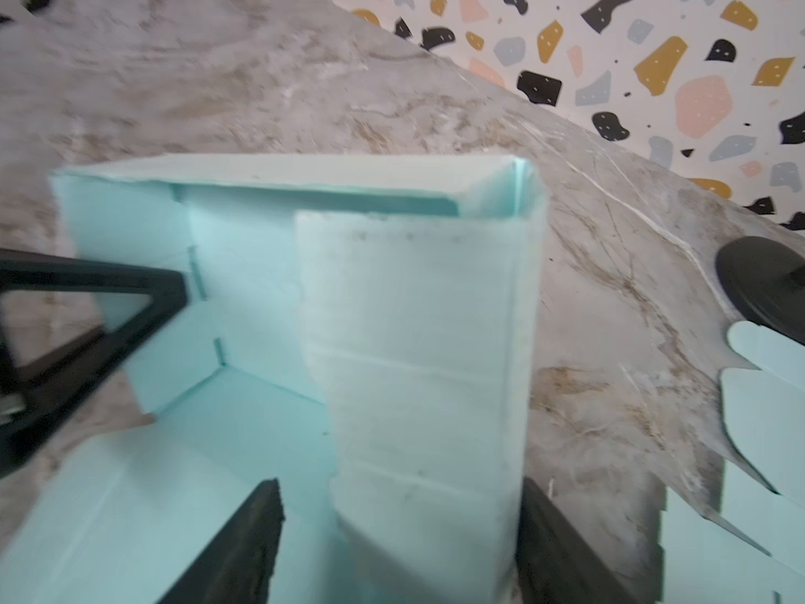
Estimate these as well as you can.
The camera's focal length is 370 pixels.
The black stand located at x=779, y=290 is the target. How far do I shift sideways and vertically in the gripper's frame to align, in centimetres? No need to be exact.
Go 35 centimetres right and 7 centimetres down.
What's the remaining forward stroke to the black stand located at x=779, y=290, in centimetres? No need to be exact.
It's 24 centimetres.
